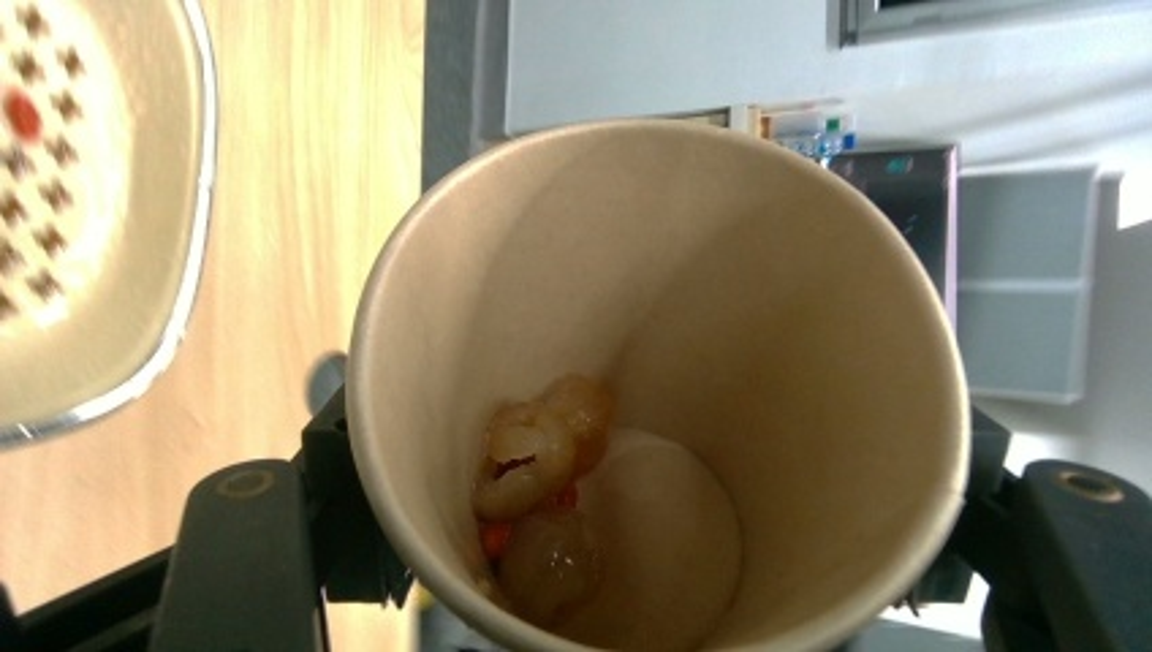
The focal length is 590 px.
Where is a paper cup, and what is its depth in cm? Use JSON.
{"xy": [645, 254], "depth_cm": 11.0}
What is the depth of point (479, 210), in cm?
8.7
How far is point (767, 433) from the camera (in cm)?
11.3
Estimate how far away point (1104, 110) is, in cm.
124.9
